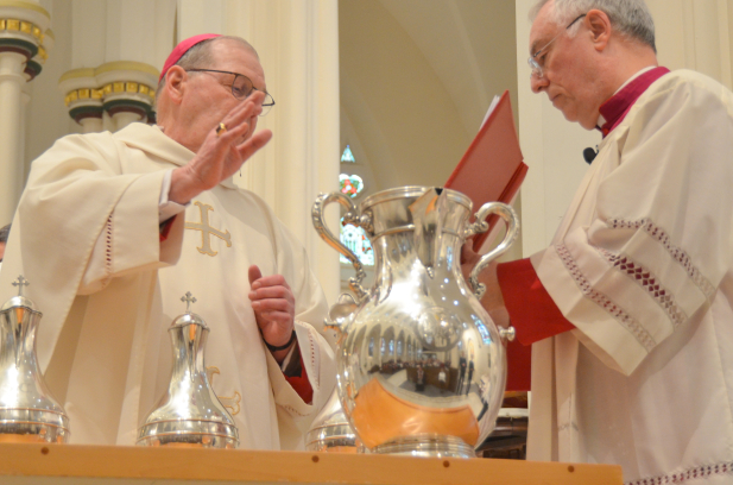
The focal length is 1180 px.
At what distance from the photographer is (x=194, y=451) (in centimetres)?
164

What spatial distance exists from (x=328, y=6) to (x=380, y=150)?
790 centimetres

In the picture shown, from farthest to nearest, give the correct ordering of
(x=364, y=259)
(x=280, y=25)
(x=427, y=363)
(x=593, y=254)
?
(x=364, y=259) > (x=280, y=25) > (x=593, y=254) > (x=427, y=363)

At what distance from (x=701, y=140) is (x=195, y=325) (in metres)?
1.24

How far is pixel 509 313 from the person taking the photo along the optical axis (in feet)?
9.08

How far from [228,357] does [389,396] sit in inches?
47.0

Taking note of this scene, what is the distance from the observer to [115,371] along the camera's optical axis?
2.97 meters

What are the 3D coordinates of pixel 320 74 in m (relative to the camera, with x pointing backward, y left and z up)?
(-6.61, 0.26, 0.94)

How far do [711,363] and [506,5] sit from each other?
1029 cm

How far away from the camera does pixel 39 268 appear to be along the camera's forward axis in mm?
2815

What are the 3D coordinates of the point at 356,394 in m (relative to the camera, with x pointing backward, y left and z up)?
(-2.02, 0.02, -0.26)

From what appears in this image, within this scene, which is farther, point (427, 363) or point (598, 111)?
point (598, 111)

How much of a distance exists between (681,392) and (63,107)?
496 inches

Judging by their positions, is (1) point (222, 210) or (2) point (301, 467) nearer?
(2) point (301, 467)

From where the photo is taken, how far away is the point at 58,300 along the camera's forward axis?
280cm

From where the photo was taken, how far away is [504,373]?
208 centimetres

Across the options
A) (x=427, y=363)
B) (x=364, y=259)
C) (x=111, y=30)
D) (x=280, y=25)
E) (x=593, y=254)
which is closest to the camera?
(x=427, y=363)

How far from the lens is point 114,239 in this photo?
2.70 meters

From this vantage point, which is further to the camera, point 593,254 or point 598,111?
point 598,111

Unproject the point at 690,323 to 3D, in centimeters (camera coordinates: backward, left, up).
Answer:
(-267, -73, -18)

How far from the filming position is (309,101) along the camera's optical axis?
21.3 feet

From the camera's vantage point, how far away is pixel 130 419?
285 cm

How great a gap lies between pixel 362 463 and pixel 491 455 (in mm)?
2509
